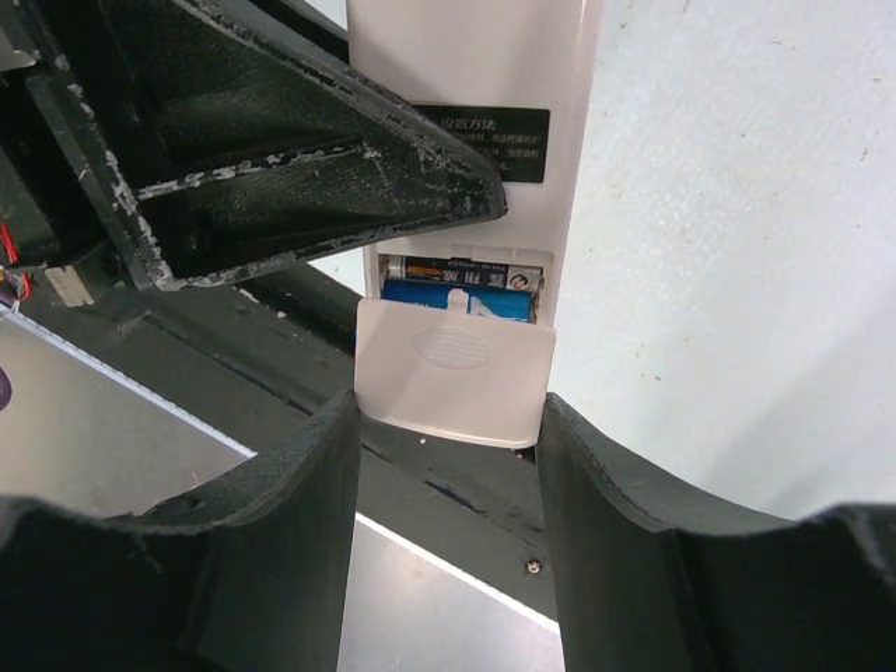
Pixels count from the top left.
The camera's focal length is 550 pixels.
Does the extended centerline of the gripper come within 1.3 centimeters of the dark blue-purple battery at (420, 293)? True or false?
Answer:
False
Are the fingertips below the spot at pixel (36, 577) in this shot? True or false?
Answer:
False.
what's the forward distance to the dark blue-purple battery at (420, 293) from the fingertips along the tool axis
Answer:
Estimated 16 millimeters.
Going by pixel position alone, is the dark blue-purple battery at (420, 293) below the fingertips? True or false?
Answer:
False.
